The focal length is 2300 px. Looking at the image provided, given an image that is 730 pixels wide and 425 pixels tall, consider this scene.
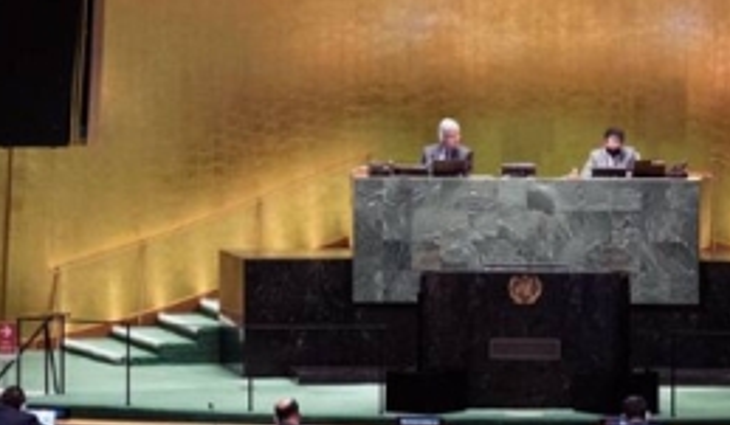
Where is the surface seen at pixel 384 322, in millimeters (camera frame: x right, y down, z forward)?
(168, 926, 19516)

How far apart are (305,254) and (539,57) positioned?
3.72 m

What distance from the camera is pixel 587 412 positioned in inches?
681

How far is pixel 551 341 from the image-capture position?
17721 millimetres

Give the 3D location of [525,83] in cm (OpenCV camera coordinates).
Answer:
(158, -127, 2260)

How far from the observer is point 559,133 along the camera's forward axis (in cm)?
2255

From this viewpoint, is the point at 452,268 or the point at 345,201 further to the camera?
the point at 345,201

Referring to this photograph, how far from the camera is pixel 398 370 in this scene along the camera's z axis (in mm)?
19113

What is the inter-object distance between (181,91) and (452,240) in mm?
4127

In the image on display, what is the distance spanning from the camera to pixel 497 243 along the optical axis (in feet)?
63.2

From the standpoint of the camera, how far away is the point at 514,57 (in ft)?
74.2

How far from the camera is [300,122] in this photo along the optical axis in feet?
73.8

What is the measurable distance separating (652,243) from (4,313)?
246 inches

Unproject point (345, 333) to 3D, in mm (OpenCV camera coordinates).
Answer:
(-163, 1017, 19464)

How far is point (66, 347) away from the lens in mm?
20995

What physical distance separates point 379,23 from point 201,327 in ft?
11.9

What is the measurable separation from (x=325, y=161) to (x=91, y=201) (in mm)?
2286

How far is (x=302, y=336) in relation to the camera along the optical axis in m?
19.4

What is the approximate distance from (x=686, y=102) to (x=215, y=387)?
6002 millimetres
